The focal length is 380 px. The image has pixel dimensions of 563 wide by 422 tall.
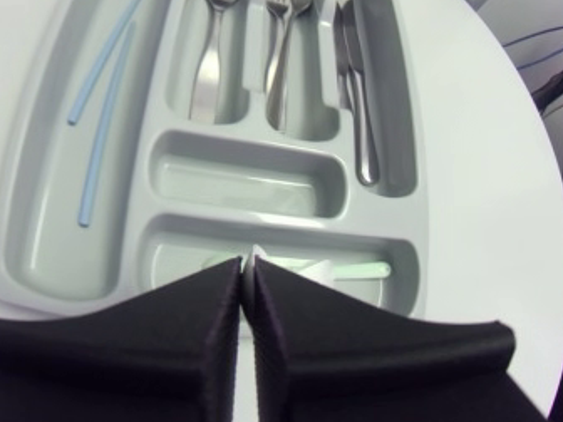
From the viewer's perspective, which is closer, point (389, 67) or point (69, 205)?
point (69, 205)

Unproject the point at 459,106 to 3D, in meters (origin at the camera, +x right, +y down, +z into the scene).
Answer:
(0.201, -0.111, 0.380)

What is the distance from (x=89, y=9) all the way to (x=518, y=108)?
0.51m

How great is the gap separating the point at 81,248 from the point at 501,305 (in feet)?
1.21

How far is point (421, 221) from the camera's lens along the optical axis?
0.863 ft

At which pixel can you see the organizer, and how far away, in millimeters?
[32,171], 205 millimeters

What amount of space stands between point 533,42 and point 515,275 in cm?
90.9

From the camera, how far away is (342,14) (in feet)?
1.16

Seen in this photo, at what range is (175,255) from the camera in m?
0.24

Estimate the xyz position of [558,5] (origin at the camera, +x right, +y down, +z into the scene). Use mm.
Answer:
(797, -533, 737)

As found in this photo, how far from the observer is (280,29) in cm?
31.3

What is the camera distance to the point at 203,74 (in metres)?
0.28

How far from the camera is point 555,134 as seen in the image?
1029 millimetres

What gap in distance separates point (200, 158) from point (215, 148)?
0.01 m

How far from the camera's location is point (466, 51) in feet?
1.38

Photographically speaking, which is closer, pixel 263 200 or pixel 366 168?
pixel 263 200

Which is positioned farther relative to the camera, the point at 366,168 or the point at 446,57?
the point at 446,57

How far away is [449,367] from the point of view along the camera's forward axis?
4.3 centimetres
